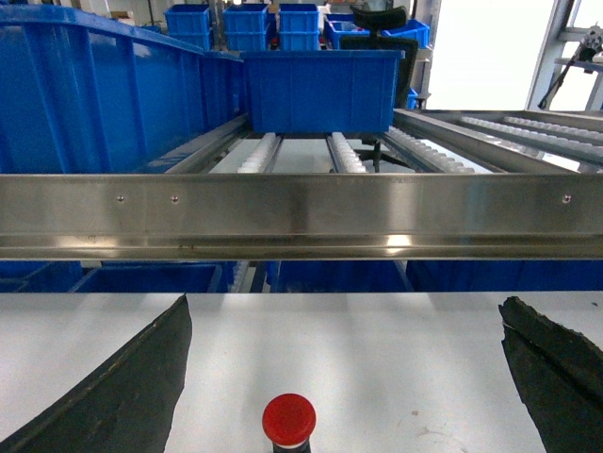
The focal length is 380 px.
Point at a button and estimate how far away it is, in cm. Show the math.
Position in the image: (287, 419)
Edges: (262, 423), (316, 423)
Size in pixels = 316 - 262 = 54 px
Actual size ≈ 3.7 cm
Depth = focal length * actual size / size in pixels = 380 * 3.7 / 54 = 26.0 cm
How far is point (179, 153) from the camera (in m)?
0.48
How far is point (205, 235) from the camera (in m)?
0.41
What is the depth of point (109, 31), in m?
0.40
